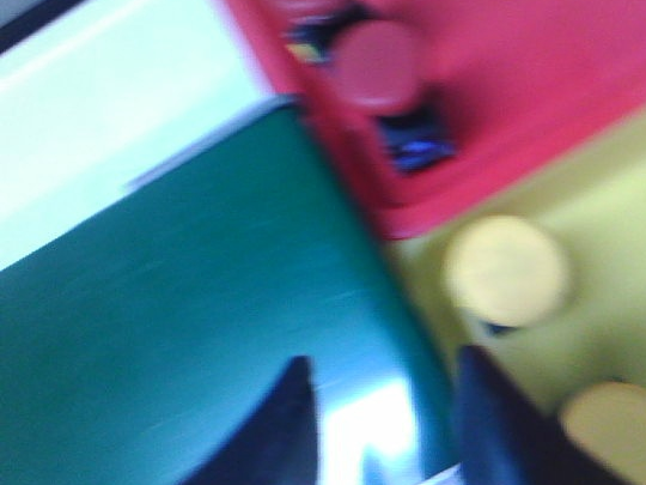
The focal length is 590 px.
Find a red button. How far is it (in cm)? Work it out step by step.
Position in the image: (376, 61)
Edges: (370, 20), (384, 115)
Apparent span = sqrt((384 - 370)**2 + (115 - 20)**2) = 96 px
Actual span ~ 3.7 cm
Depth = focal length * actual span / apparent span = 590 * 3.7 / 96 = 22.7 cm
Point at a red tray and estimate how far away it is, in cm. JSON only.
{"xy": [543, 53], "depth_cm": 29.1}
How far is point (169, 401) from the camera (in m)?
0.220
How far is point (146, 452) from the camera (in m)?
0.218
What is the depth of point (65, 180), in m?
0.340
